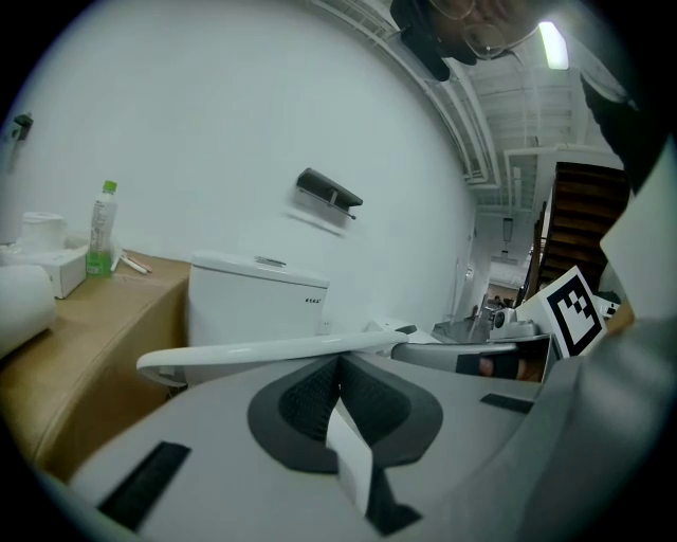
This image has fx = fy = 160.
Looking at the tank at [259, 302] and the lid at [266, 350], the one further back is the tank.
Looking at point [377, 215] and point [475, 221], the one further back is point [475, 221].
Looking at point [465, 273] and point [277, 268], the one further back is point [465, 273].
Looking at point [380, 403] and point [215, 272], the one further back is point [215, 272].
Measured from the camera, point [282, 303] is 39.0cm away.
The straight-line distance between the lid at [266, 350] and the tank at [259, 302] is 30.6cm.
